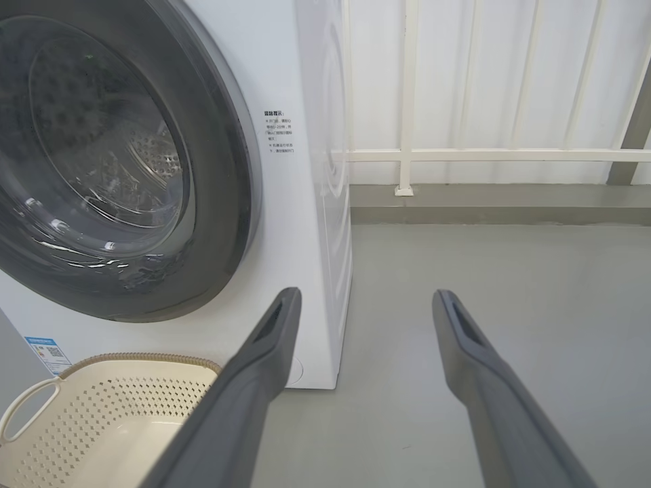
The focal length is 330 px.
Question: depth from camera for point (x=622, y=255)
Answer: 938 mm

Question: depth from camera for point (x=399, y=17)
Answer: 1018 mm

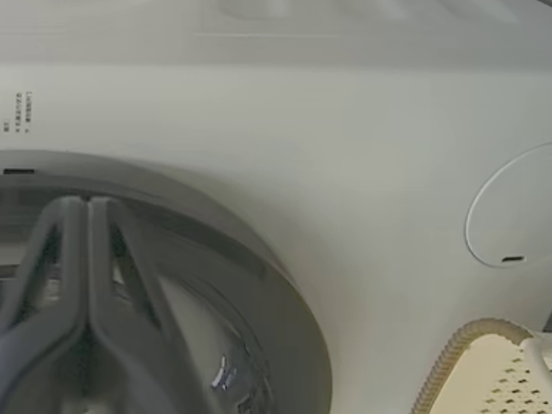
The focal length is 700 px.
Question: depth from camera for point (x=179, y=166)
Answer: 428 mm

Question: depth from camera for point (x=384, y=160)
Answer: 475 mm

